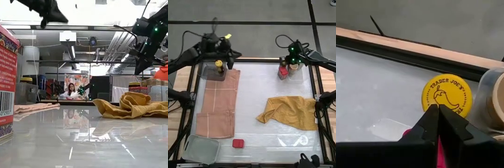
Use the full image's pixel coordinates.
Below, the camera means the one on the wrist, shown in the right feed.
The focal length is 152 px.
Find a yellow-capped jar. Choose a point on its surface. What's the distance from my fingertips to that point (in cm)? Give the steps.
Where the fingertips would meet: pixel (439, 110), depth ~ 10.9 cm
Yellow-capped jar: pixel (446, 94), depth ~ 14.4 cm
Ahead = object depth - fingertip depth = 14.4 - 10.9 = 3.5 cm
Right of the fingertips ~ 1.0 cm
Down from the fingertips ~ -0.9 cm
Total distance = sqrt(ahead**2 + right**2 + down**2) = sqrt(3.5**2 + 1.0**2 + (-0.9)**2) = 3.7 cm
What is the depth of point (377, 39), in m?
0.302
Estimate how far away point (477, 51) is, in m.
1.144
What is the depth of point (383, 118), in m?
0.268
